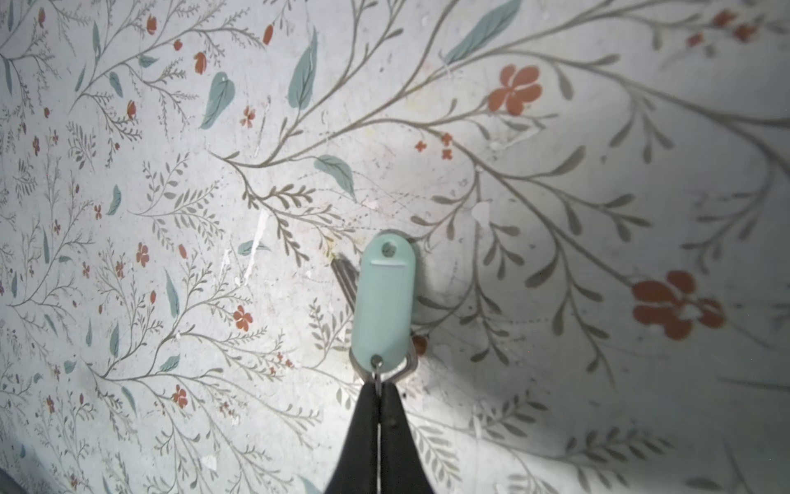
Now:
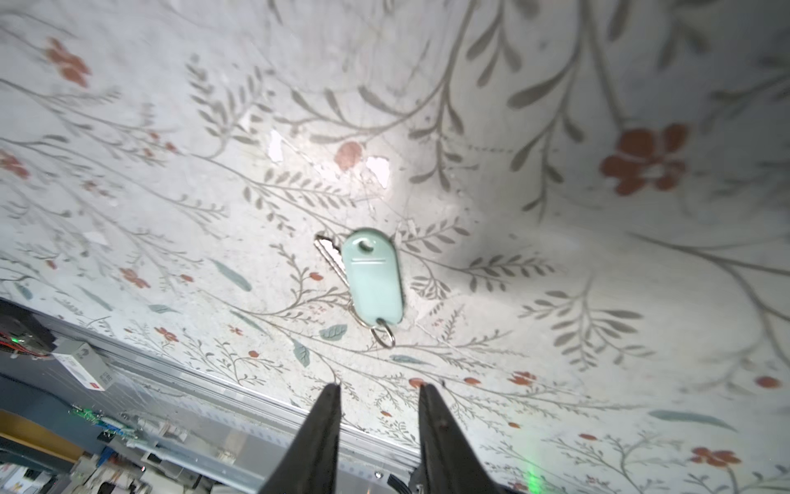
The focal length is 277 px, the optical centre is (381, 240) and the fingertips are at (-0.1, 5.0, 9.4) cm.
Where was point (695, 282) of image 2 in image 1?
out of view
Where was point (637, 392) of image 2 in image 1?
out of view
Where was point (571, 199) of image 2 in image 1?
[630, 352]
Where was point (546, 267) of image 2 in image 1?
[657, 442]
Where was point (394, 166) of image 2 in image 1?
[455, 349]
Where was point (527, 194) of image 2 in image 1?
[583, 355]
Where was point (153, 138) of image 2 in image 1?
[278, 358]
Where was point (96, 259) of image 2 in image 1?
[200, 490]
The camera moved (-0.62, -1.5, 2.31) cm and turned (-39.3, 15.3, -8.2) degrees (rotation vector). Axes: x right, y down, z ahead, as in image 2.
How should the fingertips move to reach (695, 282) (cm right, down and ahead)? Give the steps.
Match in image 1: out of view, so can't triangulate
Estimated depth ≈ 8.5 cm
Right of the camera = (x − centre x) × depth ÷ focal length = (695 − 381) × 8.5 ÷ 277 = 9.6 cm
Down from the camera = (y − centre y) × depth ÷ focal length = (282 − 240) × 8.5 ÷ 277 = 1.3 cm
Offset = (right, down, depth) − fingertips = (9.6, 1.3, 8.5) − (-0.1, 5.0, 9.4) = (9.7, -3.7, -0.9) cm
Is that point where the fingertips would close? no
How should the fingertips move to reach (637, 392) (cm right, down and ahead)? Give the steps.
Match in image 1: out of view, so can't triangulate
Estimated depth ≈ 12.1 cm
Right of the camera ≈ 11.2 cm
Down from the camera ≈ 6.2 cm
Offset = (right, down, depth) − fingertips = (11.2, 6.2, 12.1) − (-0.1, 5.0, 9.4) = (11.3, 1.2, 2.7) cm
Is that point where the fingertips would close? no
